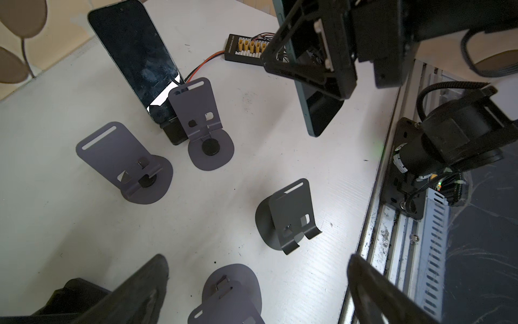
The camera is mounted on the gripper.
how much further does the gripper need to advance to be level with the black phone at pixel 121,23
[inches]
9 in
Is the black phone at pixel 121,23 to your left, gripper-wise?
yes
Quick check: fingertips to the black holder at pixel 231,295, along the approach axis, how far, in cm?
4 cm
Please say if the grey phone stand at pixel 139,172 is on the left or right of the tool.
left
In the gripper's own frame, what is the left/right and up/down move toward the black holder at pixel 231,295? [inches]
1 in left and 4 in down
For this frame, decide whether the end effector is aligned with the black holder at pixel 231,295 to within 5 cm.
no
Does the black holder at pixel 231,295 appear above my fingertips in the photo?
no
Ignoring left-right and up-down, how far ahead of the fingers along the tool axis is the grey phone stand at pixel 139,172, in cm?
16 cm
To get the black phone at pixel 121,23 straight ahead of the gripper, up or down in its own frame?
up
